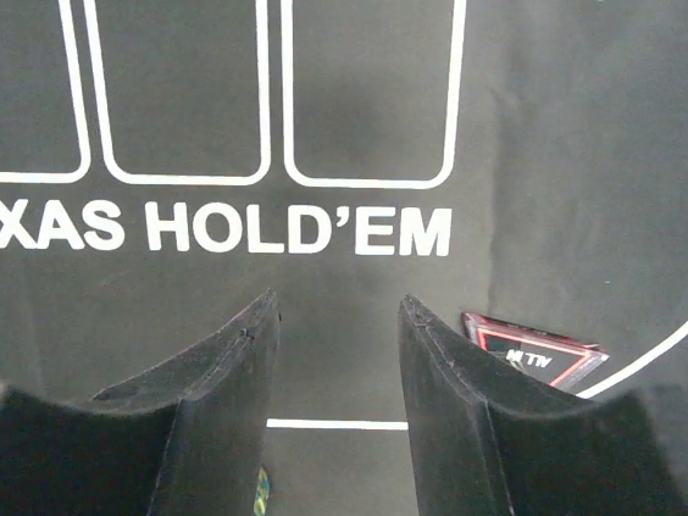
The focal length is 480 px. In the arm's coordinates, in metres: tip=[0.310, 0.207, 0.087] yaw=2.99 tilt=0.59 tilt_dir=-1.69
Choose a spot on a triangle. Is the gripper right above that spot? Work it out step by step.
Triangle: pixel (559, 360)
Where the gripper would land: (342, 243)
Gap right in the image ≈ 0.105 m
Gap up in the image ≈ -0.057 m
Image right, in the arm's axes = (cos(yaw), sin(yaw)) = (cos(2.99), sin(2.99)) = (-0.989, 0.151)
Image up, in the arm's axes = (-sin(yaw), cos(yaw)) = (-0.151, -0.989)
Move = gap right · image right + gap up · image up = 0.105 · (-0.989, 0.151) + (-0.057) · (-0.151, -0.989) = (-0.095, 0.072) m
Goal = tip + move = (0.310, 0.207) + (-0.095, 0.072) = (0.215, 0.279) m
Length of the move = √((-0.095)² + 0.072²) = 0.119 m
Lined up (within 0.02 m)? 0.119 ≥ 0.02, so no
